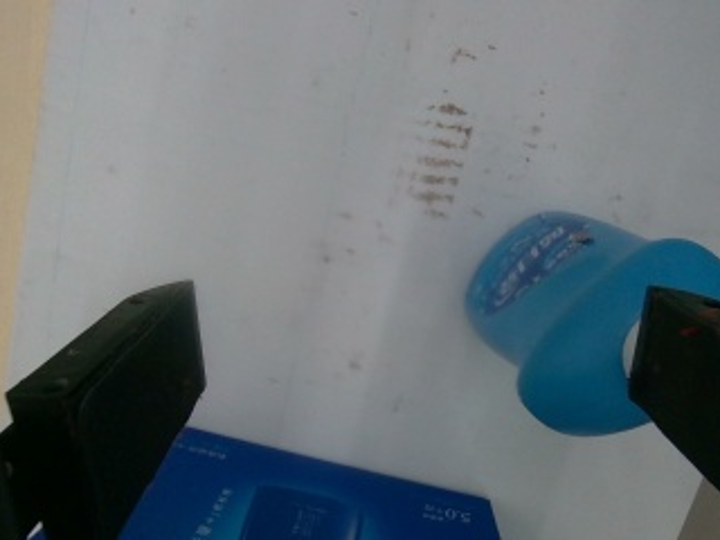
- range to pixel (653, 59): 0.311 metres
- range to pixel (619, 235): 0.206 metres
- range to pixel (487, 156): 0.312 metres
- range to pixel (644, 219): 0.321 metres
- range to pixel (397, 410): 0.340 metres
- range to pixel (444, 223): 0.319 metres
